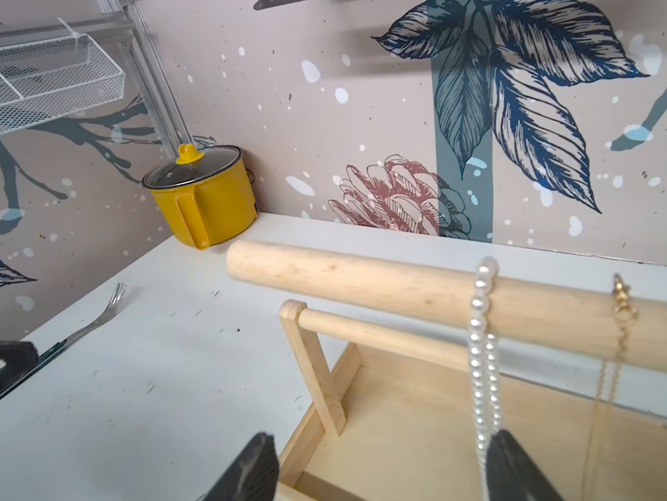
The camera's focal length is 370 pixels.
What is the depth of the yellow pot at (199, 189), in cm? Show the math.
Actual size ≈ 15.5 cm
Edge pixels: (165, 218), (244, 167)
Apparent size = sqrt((244 - 165)^2 + (218 - 167)^2) = 94 px
Distance = focal length * actual size / apparent size = 370 * 15.5 / 94 = 61.0 cm
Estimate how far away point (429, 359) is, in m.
0.238
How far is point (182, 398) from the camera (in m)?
0.411
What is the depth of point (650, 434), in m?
0.290
